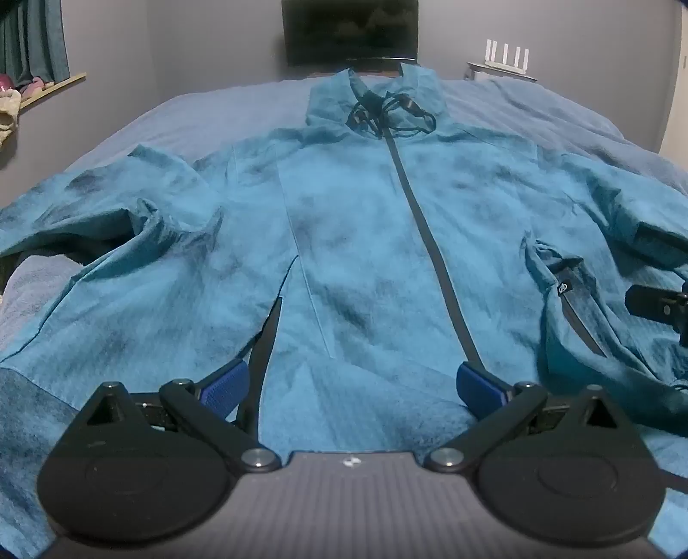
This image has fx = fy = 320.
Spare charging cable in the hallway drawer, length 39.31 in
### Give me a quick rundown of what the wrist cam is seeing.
A garment with long sleeves and a drawstring at the neck is spread out on a bed, with the gripper's two fingers in the foreground. Behind the bed there's a dark screen against a plain wall, and a curtain hangs at the upper left.

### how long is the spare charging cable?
39.31 in

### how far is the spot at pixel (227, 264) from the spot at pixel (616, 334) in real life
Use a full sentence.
distance from the spot at pixel (616, 334) to the spot at pixel (227, 264) is roughly 16.1 in

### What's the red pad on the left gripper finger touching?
The pad is blue, not red.

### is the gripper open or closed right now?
Open

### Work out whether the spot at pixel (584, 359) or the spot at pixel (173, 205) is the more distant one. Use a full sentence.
Of the spot at pixel (584, 359) and the spot at pixel (173, 205), the one with the larger depth is the spot at pixel (173, 205).

